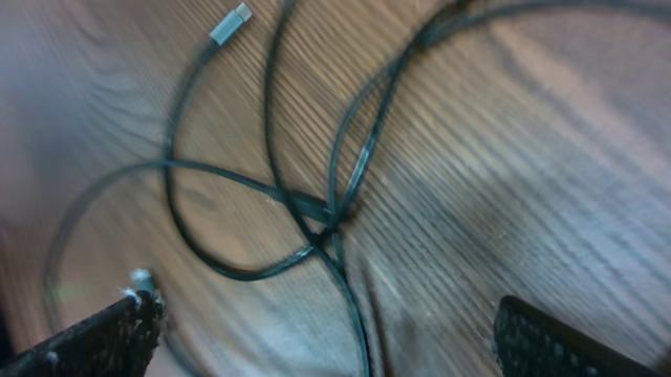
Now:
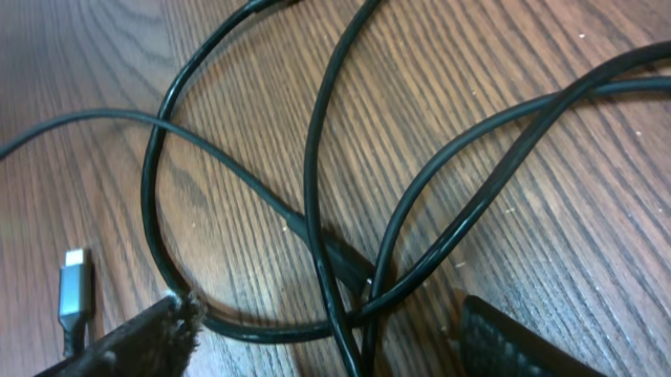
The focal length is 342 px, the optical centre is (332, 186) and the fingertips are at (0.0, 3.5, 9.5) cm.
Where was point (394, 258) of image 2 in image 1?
[340, 188]
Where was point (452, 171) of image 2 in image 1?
[361, 121]
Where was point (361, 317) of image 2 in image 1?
[325, 233]
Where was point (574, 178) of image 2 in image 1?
[437, 99]
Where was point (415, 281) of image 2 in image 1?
[352, 197]
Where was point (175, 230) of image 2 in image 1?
[204, 232]
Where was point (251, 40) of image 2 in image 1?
[208, 85]
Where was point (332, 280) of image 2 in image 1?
[299, 217]
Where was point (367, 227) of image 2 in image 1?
[321, 180]
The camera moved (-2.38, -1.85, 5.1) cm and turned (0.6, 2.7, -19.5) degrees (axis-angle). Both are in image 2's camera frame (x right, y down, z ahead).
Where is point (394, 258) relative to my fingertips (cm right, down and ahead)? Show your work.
Same point in image 1: (340, 188)
Lens distortion: small
Without the rotation = (340, 188) rotated by (-0.6, -2.7, 19.5) degrees = (322, 191)
Parallax in x = 322 − 394 = -72 px
Pixels from centre = 322 − 332 = -10 px
Depth = (focal length × move right − pixels from centre × move ahead) / parallax = (342 × (-2.38) − (-10) × 5.1) / (-72) = (-813.96 − (-51)) / (-72) = -762.96 / (-72) = 10.6 cm
Right of the camera = (x − centre x) × depth / focal length = (394 − 332) × 10.6 / 342 = 1.9 cm
Down from the camera = (y − centre y) × depth / focal length = (258 − 186) × 10.6 / 342 = 2.2 cm
Offset = (right, down, depth) − fingertips = (1.9, 2.2, 10.6) − (0.0, 3.5, 9.5) = (1.9, -1.3, 1.1) cm
Is that point where the fingertips would close? no
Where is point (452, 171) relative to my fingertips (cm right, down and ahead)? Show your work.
Same point in image 1: (361, 121)
Lens distortion: small
Without the rotation = (361, 121) rotated by (-0.6, -2.7, 19.5) degrees = (364, 136)
Parallax in x = 364 − 452 = -88 px
Pixels from centre = 364 − 332 = 32 px
Depth = (focal length × move right − pixels from centre × move ahead) / parallax = (342 × (-2.38) − 32 × 5.1) / (-88) = (-813.96 − 163.2) / (-88) = -977.16 / (-88) = 11.1 cm
Right of the camera = (x − centre x) × depth / focal length = (452 − 332) × 11.1 / 342 = 3.9 cm
Down from the camera = (y − centre y) × depth / focal length = (171 − 186) × 11.1 / 342 = -0.5 cm
Offset = (right, down, depth) − fingertips = (3.9, -0.5, 11.1) − (0.0, 3.5, 9.5) = (3.9, -4.0, 1.6) cm
Is that point where the fingertips would close? no
